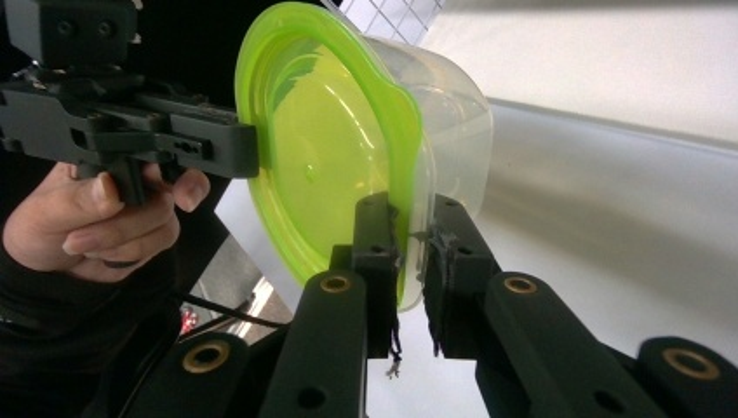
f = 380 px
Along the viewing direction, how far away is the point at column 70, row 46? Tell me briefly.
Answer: 7.5 in, roughly.
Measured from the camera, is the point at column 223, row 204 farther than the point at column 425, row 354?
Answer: yes
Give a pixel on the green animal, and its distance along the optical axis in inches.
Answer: I can't spot any green animal.
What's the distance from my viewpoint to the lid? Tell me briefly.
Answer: 5.6 in, roughly.
